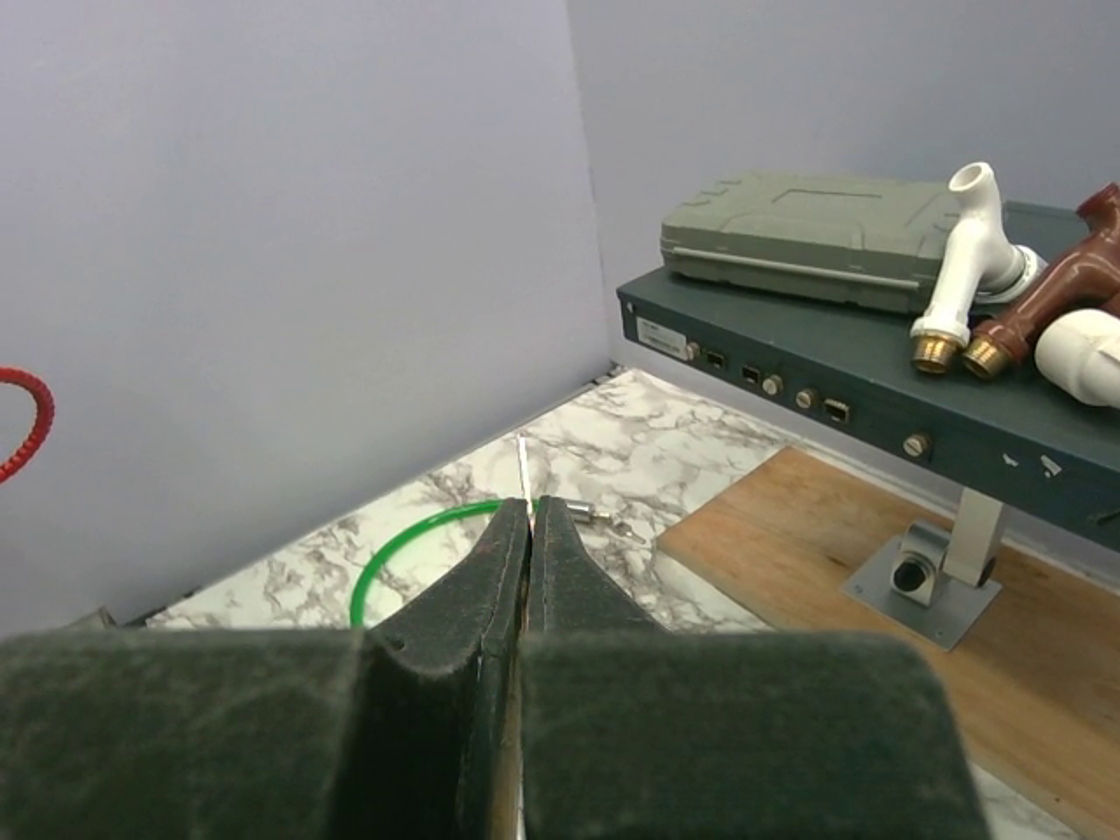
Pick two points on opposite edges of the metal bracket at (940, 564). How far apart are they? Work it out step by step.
Real size ≈ 9.8 cm
Endpoints: (906, 530), (984, 608)
Apparent size = √((984 − 906)² + (608 − 530)²) = 110 px
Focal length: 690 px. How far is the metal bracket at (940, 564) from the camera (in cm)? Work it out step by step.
Distance from the camera = focal length × real size / apparent size = 690 × 9.8 / 110 = 61.5 cm
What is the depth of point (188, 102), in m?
0.624
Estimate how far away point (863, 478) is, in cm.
74.9
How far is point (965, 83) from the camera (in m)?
0.540
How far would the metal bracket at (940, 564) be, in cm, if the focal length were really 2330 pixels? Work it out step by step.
Distance from the camera = focal length × real size / apparent size = 2330 × 9.8 / 110 = 207.6 cm
